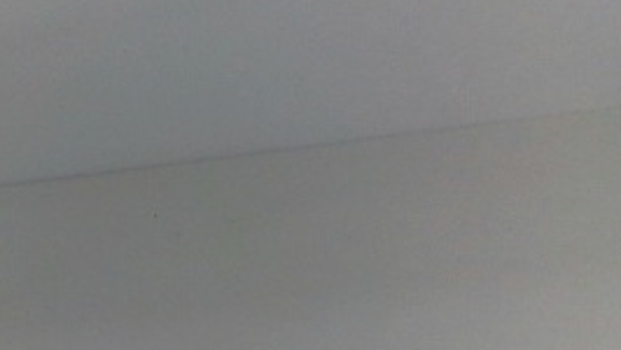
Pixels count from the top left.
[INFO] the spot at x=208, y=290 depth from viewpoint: 0.50 m
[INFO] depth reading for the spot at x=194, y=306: 0.49 m
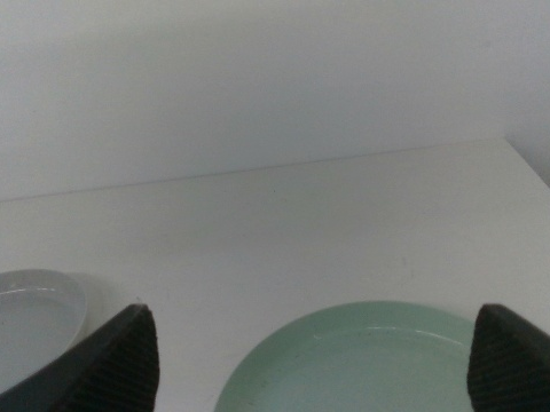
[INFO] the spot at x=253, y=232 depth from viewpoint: 0.51 m
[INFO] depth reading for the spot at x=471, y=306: 0.37 m
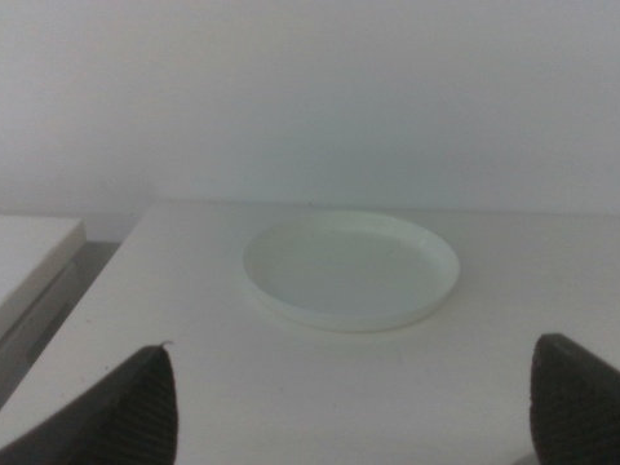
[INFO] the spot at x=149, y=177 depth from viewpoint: 0.64 m
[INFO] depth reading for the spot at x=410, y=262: 0.53 m
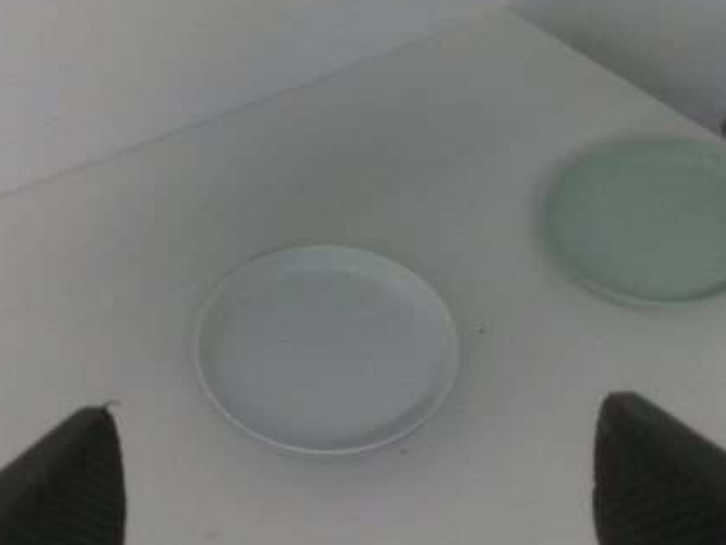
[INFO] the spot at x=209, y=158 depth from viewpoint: 0.71 m
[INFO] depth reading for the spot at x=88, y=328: 0.57 m
